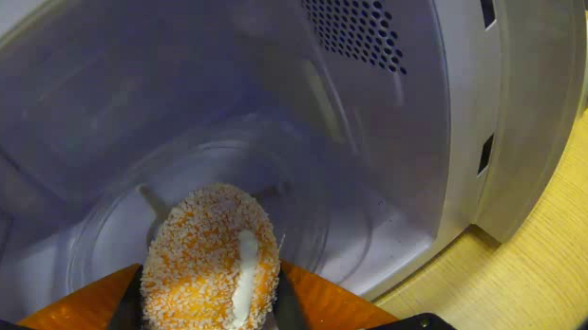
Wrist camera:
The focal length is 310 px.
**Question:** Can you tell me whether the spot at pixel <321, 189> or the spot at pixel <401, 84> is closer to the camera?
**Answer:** The spot at pixel <401, 84>.

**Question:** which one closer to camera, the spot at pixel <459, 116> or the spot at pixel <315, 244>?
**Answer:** The spot at pixel <459, 116>.

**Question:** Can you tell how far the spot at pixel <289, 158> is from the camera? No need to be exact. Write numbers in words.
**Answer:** Nine inches.

